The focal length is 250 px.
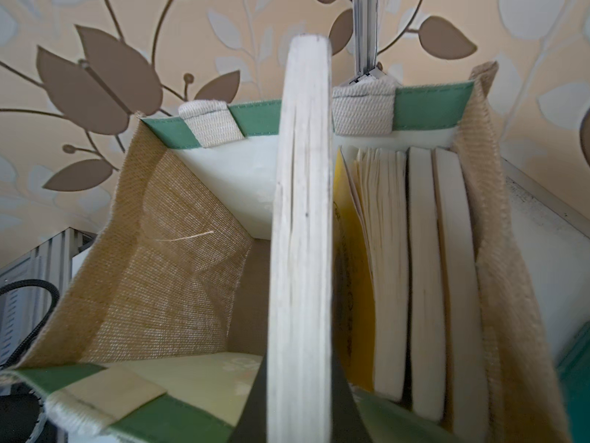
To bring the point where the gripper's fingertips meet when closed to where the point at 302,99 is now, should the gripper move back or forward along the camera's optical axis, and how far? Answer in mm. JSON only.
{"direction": "back", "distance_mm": 27}

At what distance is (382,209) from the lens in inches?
6.06

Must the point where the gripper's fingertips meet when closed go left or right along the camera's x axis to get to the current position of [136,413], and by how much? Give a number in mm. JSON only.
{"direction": "left", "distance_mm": 75}

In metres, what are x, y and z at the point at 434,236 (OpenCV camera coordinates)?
(0.079, 0.008, 0.141)

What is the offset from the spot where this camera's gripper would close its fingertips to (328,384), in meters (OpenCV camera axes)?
(0.007, -0.017, -0.044)

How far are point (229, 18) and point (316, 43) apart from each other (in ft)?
1.44

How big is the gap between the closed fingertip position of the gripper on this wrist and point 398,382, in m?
0.06

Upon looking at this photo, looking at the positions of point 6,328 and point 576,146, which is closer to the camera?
point 576,146

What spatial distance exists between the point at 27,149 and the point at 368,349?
0.58 m

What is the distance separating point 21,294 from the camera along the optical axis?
47.8cm

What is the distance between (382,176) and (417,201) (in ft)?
0.09

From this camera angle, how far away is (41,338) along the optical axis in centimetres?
13.8

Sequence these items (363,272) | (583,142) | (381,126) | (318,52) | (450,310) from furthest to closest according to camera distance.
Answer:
(583,142), (381,126), (363,272), (450,310), (318,52)

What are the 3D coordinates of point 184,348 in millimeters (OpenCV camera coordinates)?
(-112, 120, 253)

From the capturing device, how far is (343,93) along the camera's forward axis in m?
0.16

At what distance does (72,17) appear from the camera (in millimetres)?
323

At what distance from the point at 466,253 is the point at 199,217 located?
242mm

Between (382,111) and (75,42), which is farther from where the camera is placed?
(75,42)

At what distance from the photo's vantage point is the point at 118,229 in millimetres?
180

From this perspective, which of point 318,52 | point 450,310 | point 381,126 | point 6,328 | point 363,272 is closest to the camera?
point 318,52

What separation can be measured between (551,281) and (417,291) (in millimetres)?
286

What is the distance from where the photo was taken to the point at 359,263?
150 millimetres

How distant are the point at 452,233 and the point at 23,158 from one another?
0.61 metres

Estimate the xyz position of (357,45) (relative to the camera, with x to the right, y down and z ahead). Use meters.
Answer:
(0.135, -0.356, 0.532)

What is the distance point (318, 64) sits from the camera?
0.07m

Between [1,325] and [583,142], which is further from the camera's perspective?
[1,325]

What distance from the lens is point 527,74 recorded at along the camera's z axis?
0.30 m
